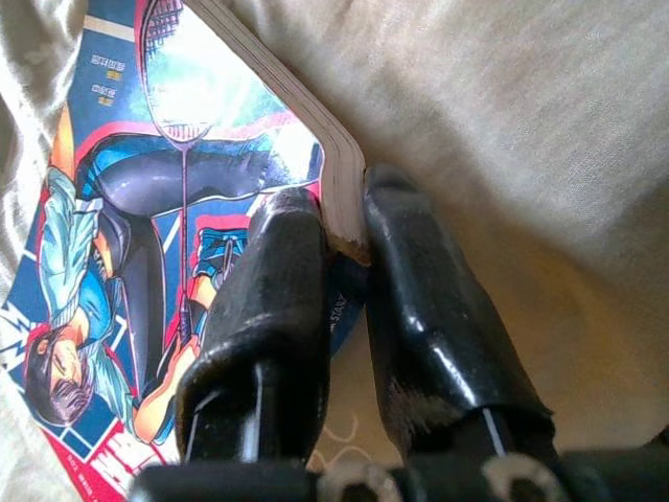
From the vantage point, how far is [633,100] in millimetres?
82

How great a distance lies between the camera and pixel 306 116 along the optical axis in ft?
0.366

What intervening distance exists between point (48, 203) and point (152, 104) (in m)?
0.082

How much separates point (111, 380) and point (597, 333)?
0.173 metres

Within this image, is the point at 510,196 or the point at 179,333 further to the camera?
the point at 179,333

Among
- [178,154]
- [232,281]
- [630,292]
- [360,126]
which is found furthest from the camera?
[178,154]

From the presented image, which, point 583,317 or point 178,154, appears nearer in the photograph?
point 583,317

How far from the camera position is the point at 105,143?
0.511 ft

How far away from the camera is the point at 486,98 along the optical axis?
0.318 feet

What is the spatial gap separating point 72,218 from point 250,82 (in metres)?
0.103

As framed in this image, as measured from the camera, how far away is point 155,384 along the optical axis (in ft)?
0.491

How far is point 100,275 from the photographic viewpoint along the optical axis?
170 millimetres

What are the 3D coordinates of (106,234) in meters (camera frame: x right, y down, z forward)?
(-0.088, -0.005, 0.163)

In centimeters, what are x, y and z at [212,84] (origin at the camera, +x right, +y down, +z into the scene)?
(-3.6, -4.9, 12.6)

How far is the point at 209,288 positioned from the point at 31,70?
0.447 feet

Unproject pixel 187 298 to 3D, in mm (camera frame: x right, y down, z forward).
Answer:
(-46, 17, 135)

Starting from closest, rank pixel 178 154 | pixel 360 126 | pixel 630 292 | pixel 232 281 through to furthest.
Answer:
pixel 232 281 < pixel 630 292 < pixel 360 126 < pixel 178 154

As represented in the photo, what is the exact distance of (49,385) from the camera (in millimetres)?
193

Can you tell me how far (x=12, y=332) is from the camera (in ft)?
0.650

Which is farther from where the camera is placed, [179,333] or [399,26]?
[179,333]

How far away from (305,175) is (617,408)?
0.302 ft

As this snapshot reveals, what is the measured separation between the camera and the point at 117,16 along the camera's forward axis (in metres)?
0.141
